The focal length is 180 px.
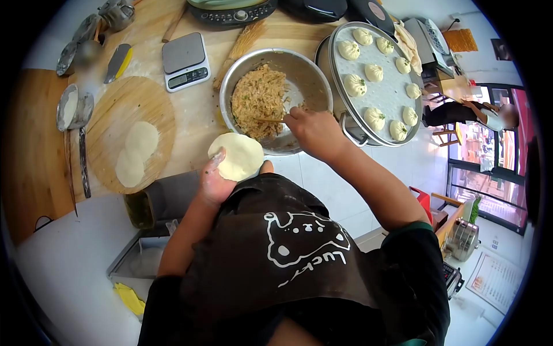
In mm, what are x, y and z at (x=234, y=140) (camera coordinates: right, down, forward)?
(-71, -84, 353)

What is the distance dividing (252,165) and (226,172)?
0.061m

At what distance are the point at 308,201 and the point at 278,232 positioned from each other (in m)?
0.203

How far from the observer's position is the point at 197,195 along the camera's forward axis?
36.6 cm

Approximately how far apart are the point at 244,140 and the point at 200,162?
0.174 meters

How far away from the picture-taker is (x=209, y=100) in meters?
0.435

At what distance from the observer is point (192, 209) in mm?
357

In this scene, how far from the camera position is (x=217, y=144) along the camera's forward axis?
0.361 m

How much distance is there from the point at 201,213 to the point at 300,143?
0.246 m

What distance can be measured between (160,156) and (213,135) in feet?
0.533

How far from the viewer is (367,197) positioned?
29.5cm

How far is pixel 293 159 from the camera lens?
1.370 metres

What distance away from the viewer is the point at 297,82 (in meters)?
0.440

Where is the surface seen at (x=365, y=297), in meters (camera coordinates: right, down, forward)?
(0.103, 0.125, 0.139)

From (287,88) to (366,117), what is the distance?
23.6 cm

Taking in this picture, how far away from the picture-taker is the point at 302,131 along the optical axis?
301mm

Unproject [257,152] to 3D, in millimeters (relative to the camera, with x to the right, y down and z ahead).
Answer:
(-26, -62, 384)

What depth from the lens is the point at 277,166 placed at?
1342 millimetres
